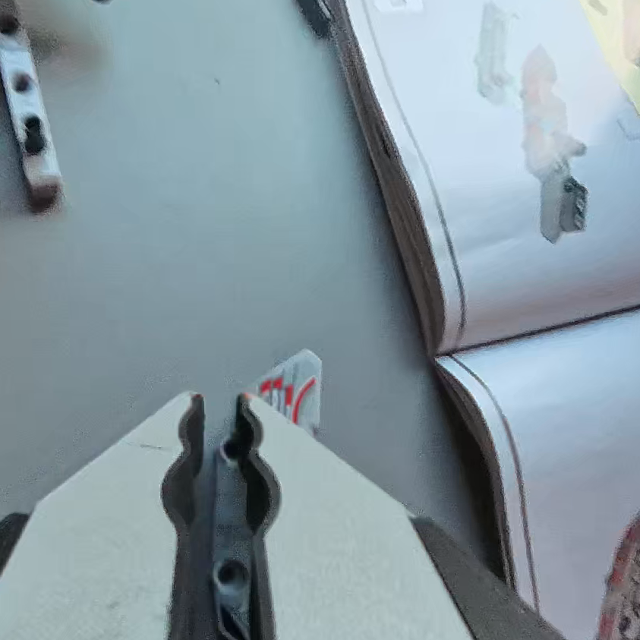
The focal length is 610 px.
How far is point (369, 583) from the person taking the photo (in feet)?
0.262

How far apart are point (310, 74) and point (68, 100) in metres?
0.072

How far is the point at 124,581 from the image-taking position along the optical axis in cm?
7.4

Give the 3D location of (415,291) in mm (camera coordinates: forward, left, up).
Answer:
(193, -26, 5)

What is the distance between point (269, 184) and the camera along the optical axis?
18.8 cm

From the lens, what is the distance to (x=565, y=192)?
8.06 inches

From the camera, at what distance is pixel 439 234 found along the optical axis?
0.605ft

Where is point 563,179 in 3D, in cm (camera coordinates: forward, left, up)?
(20.7, -6.8, 3.7)

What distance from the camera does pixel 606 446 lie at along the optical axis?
0.180 meters

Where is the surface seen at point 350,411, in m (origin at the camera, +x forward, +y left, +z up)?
(0.175, -0.007, -0.027)

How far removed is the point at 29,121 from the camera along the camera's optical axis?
154mm

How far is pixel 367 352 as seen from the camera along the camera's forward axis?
0.600 ft

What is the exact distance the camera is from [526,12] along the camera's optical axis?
0.760 feet
